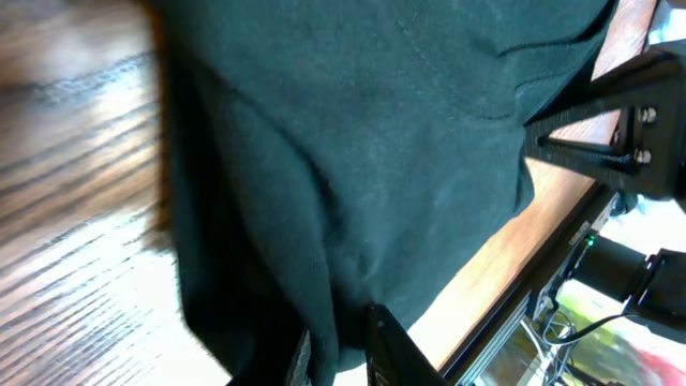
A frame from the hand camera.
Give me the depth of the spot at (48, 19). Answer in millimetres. 68mm
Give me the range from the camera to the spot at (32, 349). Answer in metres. 0.090m
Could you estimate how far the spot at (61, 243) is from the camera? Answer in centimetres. 8.5cm
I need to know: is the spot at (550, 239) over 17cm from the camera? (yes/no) Yes
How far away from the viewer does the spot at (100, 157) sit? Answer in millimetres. 83mm
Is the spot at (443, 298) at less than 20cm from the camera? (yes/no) No
